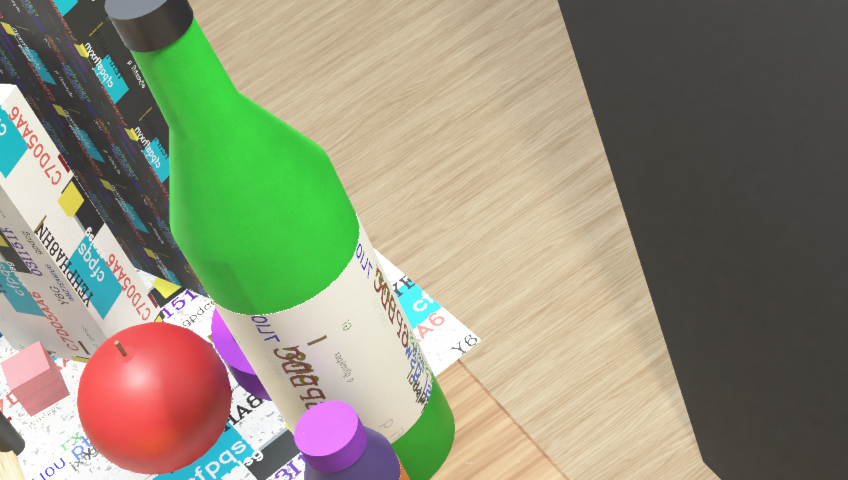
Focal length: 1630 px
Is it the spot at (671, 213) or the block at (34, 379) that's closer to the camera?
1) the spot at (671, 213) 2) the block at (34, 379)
2
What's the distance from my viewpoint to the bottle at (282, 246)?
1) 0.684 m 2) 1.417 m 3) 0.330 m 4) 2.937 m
1
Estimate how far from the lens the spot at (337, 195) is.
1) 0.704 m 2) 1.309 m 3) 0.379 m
1
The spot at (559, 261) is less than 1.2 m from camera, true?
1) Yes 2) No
2
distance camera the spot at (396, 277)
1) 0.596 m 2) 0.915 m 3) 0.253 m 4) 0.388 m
2
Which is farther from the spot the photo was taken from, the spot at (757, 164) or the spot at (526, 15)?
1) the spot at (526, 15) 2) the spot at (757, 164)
1
